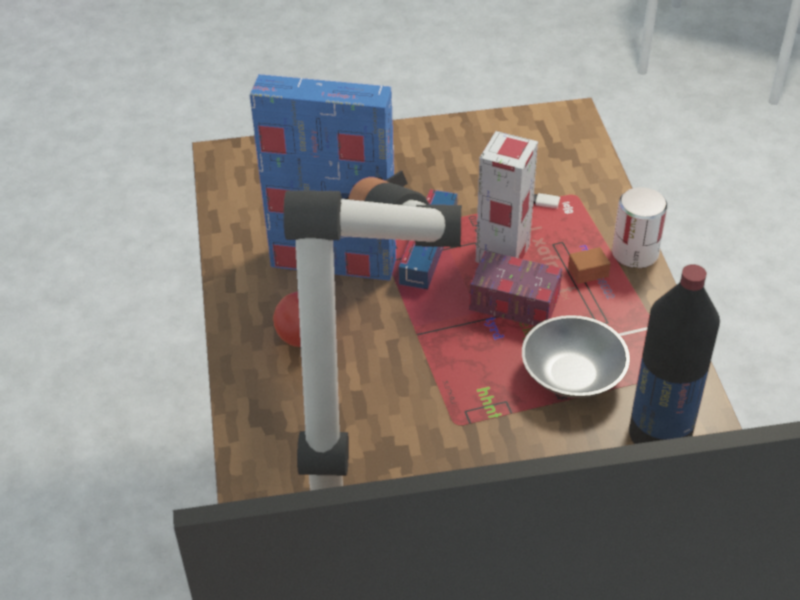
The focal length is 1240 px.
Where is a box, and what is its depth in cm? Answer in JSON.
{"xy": [506, 196], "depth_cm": 185.1}
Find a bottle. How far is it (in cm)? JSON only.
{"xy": [675, 360], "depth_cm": 155.8}
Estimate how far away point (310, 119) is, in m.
1.745
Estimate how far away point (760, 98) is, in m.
3.502
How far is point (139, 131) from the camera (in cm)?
344.3
